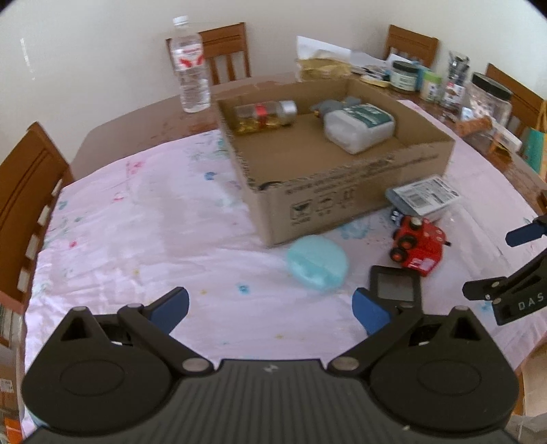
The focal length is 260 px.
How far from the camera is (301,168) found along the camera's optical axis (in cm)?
30.2

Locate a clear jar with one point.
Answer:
(265,114)

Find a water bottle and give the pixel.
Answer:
(190, 65)

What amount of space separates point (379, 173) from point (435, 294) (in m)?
0.13

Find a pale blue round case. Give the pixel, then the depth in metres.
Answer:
(318, 263), 0.213 metres

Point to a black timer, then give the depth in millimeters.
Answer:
(397, 287), 204 millimeters

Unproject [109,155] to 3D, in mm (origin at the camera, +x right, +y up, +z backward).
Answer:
(-321, 148, -420)

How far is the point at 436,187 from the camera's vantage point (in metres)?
0.24

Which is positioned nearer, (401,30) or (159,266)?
(159,266)

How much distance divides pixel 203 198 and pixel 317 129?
0.21 metres

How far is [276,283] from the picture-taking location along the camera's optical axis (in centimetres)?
22.5

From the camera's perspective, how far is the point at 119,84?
36.81 inches

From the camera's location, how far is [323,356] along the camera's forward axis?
0.591ft

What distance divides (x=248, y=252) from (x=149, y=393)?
204 millimetres

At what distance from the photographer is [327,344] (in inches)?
7.35

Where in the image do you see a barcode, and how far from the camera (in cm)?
(424, 196), 22.8 cm

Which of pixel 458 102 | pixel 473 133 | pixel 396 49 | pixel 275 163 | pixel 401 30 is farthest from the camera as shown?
pixel 396 49

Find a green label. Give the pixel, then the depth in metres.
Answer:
(372, 115), 0.296 metres

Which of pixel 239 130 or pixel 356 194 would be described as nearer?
pixel 356 194

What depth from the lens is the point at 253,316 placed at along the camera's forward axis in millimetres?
207

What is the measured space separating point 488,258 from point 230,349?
0.963 ft

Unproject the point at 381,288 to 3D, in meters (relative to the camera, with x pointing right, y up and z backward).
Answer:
(0.097, -0.052, -0.205)

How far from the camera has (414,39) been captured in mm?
939
